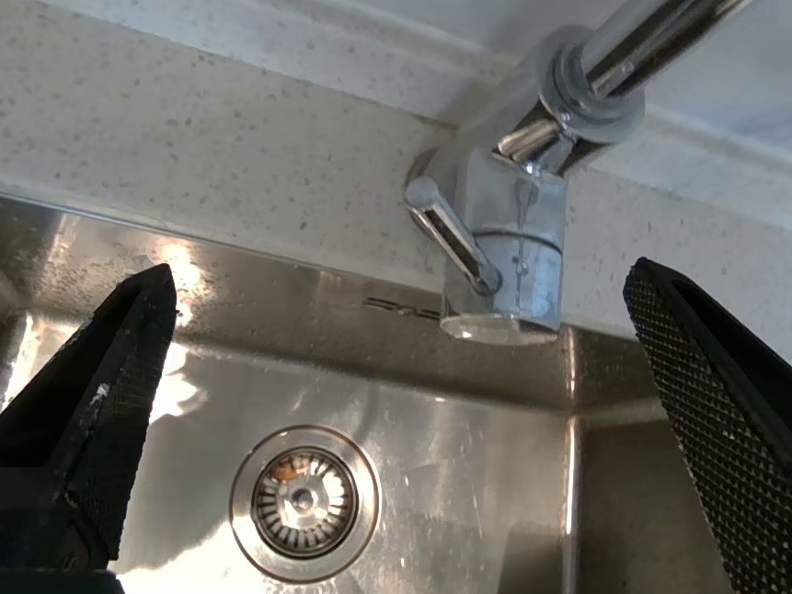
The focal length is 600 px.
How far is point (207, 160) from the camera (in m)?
0.276
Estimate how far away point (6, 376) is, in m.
0.413
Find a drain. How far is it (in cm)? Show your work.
Pixel: (304, 486)
Edges: (304, 427), (304, 581)
Apparent size = 581 − 427 = 154 px
Physical size ≈ 11.7 cm
Depth = focal length × physical size ÷ apparent size = 600 × 11.7 ÷ 154 = 45.6 cm
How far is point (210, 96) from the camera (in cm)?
27.7
